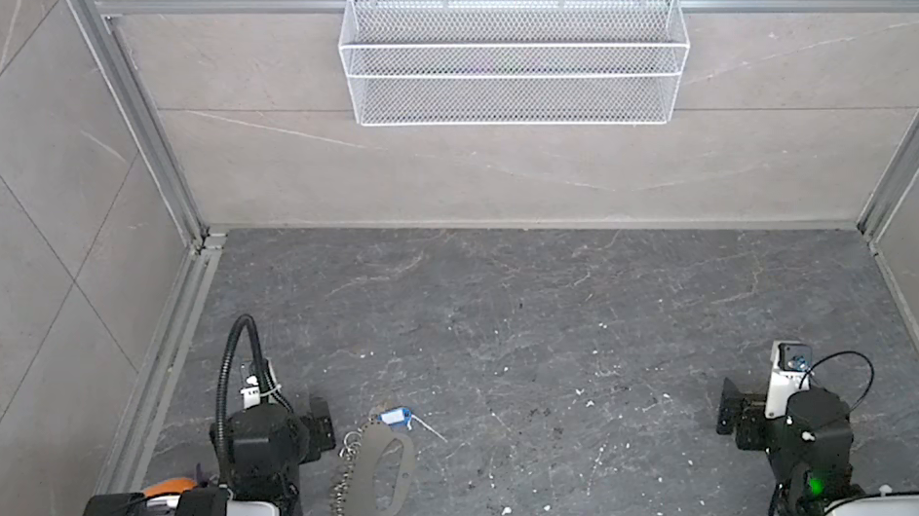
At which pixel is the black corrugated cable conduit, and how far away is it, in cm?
(269, 389), 81.4 cm
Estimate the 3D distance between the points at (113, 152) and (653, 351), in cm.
84.2
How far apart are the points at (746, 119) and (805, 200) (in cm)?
22.3
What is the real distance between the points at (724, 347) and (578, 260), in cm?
27.5
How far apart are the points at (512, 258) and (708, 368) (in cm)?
36.2
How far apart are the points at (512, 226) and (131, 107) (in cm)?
61.5
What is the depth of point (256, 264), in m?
1.181
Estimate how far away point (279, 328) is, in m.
1.102
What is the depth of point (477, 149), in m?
1.143
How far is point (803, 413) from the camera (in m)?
0.733
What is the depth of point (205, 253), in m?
1.227
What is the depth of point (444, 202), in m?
1.231
